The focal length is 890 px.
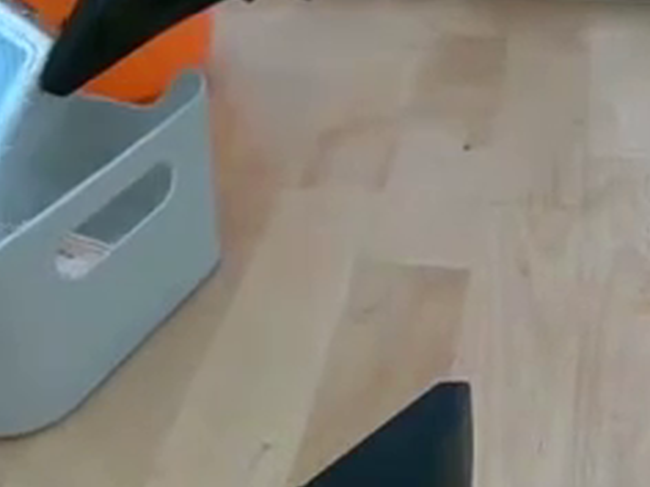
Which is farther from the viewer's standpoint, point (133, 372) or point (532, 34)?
point (532, 34)

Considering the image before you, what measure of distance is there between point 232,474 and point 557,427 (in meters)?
0.111

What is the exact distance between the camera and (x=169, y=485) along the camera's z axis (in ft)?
1.016

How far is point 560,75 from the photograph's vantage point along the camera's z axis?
49.1 cm

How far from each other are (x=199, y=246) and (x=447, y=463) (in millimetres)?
301

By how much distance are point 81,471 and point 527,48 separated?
1.124ft

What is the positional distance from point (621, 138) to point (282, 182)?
170 mm

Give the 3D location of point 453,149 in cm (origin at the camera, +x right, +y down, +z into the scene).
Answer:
(6.5, -4.7, 44.5)

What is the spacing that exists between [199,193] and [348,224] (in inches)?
2.75

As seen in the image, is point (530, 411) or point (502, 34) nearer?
point (530, 411)

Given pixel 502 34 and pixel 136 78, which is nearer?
pixel 136 78

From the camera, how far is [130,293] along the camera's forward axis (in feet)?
1.136

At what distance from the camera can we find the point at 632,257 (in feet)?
1.204

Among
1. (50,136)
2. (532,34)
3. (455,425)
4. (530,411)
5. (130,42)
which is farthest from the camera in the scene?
(532,34)

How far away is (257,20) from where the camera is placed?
0.583 m

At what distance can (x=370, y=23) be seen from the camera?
22.27 inches

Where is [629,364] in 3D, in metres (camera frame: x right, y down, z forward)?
(0.114, 0.046, 0.320)

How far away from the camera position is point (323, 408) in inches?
12.82

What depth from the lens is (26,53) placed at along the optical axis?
342mm

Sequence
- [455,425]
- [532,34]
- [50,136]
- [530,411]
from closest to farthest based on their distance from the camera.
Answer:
[455,425], [530,411], [50,136], [532,34]

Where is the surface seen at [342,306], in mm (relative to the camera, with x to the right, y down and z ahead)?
(9, 26, 366)

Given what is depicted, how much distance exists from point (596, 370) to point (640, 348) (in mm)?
21

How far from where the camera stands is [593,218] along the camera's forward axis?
0.390m
